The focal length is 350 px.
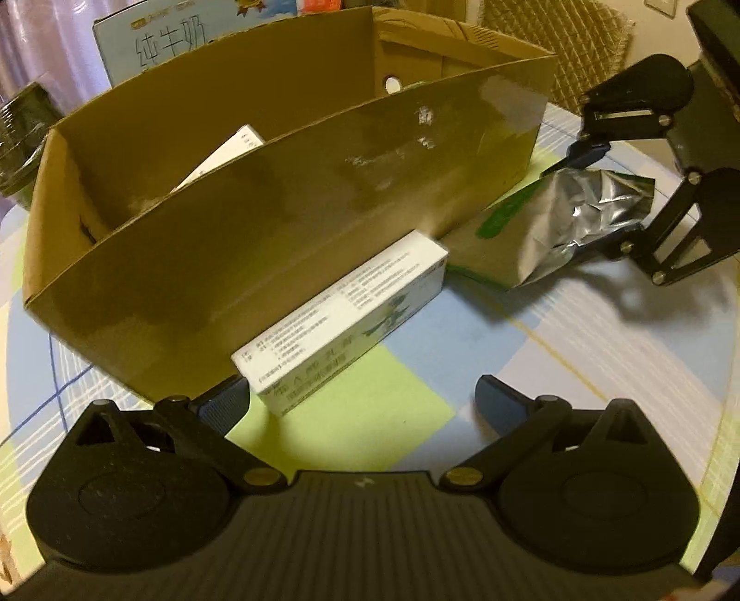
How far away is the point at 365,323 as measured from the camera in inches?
6.84

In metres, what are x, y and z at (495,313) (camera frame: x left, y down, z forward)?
(-0.082, 0.011, 0.207)

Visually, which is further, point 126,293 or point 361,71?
point 361,71

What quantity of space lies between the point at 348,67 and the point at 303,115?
0.248 feet

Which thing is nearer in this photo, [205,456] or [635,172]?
[205,456]

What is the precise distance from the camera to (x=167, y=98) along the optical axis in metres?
0.218

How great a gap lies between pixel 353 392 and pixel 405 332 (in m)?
0.048

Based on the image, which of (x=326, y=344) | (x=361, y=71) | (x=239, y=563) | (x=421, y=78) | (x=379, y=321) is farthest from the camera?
(x=361, y=71)

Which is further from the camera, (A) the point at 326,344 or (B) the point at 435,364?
(B) the point at 435,364

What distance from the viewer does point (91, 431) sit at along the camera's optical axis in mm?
66

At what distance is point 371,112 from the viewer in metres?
0.116

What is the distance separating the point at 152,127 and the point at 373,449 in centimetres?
29.2

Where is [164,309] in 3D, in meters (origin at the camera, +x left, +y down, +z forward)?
(0.072, 0.005, 0.111)

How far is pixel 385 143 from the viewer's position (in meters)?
0.133

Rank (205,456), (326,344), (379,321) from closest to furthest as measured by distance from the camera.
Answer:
(205,456)
(326,344)
(379,321)

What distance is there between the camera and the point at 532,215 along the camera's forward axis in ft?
0.571

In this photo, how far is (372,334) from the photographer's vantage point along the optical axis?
0.186 meters

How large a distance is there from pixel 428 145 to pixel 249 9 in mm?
391

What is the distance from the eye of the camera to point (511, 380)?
0.180 m

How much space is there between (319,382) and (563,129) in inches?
16.74

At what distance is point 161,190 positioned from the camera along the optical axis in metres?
0.273

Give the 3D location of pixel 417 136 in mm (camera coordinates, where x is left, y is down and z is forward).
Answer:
(-24, -72, 144)

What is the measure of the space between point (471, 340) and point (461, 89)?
0.453 ft
